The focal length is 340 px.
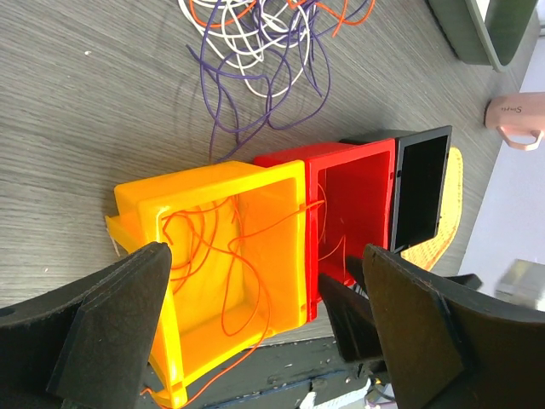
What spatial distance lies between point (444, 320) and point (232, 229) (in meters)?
0.236

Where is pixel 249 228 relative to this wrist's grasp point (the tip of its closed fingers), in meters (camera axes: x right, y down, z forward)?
(-0.018, 0.001, 0.142)

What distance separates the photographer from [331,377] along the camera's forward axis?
48.7 centimetres

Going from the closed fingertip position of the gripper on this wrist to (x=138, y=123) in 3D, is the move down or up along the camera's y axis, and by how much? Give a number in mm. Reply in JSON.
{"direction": "up", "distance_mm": 75}

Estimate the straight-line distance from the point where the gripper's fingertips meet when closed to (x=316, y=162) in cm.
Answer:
11.0

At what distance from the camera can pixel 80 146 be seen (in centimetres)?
21.0

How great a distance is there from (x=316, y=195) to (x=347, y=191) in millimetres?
115

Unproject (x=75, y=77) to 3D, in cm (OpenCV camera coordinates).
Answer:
(-12.0, -7.7, 20.0)

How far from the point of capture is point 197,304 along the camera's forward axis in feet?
0.973

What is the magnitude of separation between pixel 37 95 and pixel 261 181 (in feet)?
0.455

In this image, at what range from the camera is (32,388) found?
0.065 metres

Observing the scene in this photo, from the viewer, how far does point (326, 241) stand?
39.6 centimetres

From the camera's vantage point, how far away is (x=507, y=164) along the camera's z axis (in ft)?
2.552

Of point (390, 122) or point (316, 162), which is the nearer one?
point (316, 162)

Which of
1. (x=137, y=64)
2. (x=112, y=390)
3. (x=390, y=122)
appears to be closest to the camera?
(x=112, y=390)

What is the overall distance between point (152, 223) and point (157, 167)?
0.292 ft

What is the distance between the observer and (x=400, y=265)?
4.28 inches

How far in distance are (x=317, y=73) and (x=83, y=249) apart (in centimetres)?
25.8

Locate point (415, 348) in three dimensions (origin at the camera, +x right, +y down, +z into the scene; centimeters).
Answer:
(4.1, 4.1, 9.5)

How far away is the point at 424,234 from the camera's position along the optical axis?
426 millimetres

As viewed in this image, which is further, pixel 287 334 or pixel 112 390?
pixel 287 334

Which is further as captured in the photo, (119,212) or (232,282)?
(232,282)

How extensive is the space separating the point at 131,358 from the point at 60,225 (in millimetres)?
146

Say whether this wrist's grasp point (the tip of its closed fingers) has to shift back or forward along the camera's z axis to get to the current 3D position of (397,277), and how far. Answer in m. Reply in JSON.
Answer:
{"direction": "back", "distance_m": 0.041}

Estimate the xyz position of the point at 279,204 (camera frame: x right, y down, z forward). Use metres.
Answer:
(0.005, -0.001, 0.250)

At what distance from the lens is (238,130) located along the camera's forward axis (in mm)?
282

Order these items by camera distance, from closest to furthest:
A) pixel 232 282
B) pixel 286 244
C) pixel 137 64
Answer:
pixel 137 64, pixel 286 244, pixel 232 282
